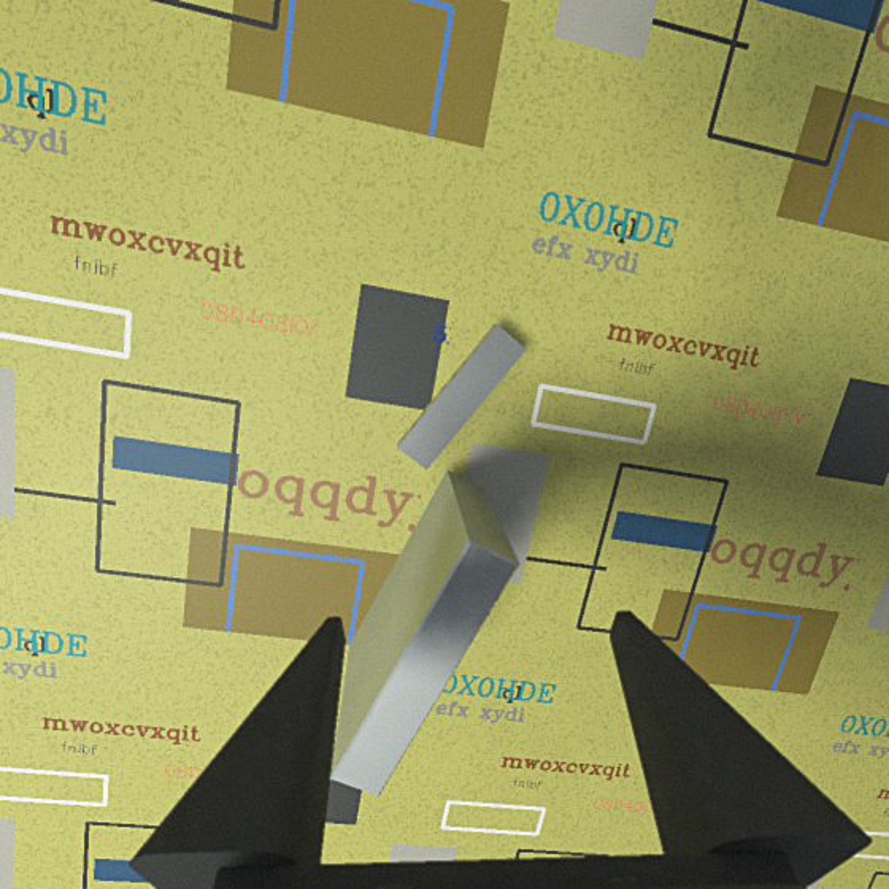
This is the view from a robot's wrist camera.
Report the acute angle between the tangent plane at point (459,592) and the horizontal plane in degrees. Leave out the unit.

0

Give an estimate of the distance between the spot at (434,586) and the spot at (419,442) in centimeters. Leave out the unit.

6.4

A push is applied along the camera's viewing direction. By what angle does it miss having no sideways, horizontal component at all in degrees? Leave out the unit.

15

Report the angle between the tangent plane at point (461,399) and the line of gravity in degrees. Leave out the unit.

90

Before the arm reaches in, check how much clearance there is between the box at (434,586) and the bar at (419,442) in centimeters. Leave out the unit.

0.8

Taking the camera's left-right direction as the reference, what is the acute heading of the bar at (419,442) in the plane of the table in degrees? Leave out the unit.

51

